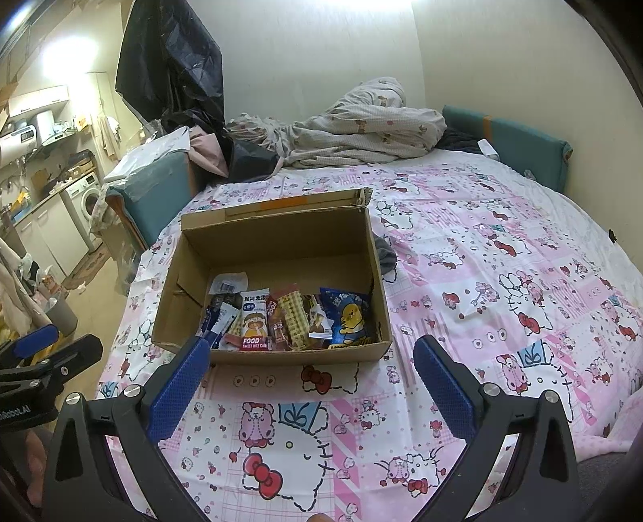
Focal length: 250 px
(1) How far away from the viewer does the spot at pixel [151, 232] sit?
Options: 57.6 cm | 36.8 cm
Solution: 57.6 cm
(2) How far away from the viewer does the spot at pixel [403, 369] sit?
Options: 27.7 cm | 18.0 cm
Solution: 27.7 cm
(3) How far away from the viewer does the spot at pixel [370, 163] sit?
Options: 96.9 cm | 178.8 cm | 330.1 cm | 52.5 cm
Solution: 96.9 cm
(4) How far away from the viewer does the spot at pixel [497, 200] sit?
Options: 29.2 cm | 117.1 cm | 58.5 cm | 234.2 cm
Solution: 58.5 cm
(5) How far away from the viewer does the spot at pixel [502, 126] sit?
Options: 79.4 cm | 23.1 cm | 42.8 cm
Solution: 79.4 cm
